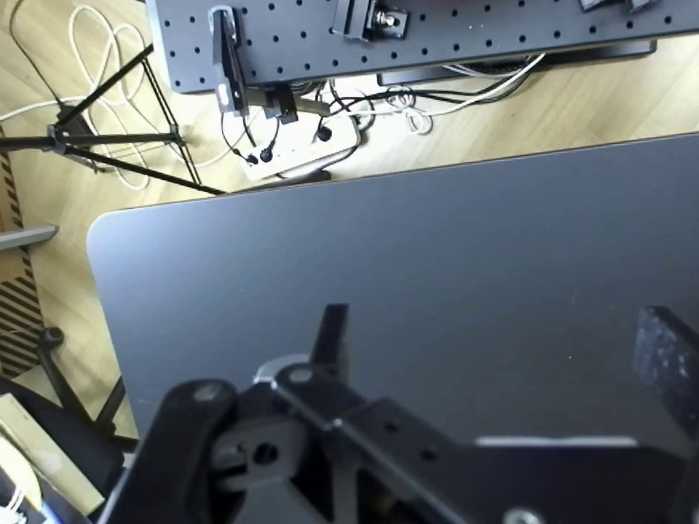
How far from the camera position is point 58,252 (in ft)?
5.972

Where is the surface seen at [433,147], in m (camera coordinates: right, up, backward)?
(0.215, 0.292, -1.345)

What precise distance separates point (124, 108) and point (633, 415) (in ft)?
5.019

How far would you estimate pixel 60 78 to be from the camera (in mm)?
1670

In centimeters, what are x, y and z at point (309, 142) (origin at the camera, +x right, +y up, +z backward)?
(-10.6, 32.0, -144.5)

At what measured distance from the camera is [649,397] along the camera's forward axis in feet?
1.723

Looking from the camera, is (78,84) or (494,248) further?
(78,84)

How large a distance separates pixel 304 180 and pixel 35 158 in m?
0.946

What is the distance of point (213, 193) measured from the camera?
152.4 centimetres

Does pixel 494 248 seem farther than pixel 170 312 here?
No

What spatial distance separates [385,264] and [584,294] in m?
0.208

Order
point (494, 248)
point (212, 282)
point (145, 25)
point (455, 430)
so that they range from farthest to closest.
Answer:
1. point (145, 25)
2. point (212, 282)
3. point (455, 430)
4. point (494, 248)

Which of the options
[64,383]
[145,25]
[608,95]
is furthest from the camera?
[64,383]

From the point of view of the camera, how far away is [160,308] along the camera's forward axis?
2.276 feet

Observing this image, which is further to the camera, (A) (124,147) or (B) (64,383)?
(B) (64,383)

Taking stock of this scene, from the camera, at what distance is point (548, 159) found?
50.1 cm

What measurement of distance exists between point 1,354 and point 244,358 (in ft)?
4.764

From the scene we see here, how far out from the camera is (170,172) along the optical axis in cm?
160.9

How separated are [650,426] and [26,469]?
1248 millimetres

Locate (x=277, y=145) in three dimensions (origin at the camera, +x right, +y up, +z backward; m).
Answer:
(-0.194, 0.316, -1.476)

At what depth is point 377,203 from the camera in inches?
22.35

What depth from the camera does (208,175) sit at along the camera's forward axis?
5.146 ft

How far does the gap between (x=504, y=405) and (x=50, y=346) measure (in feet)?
5.664
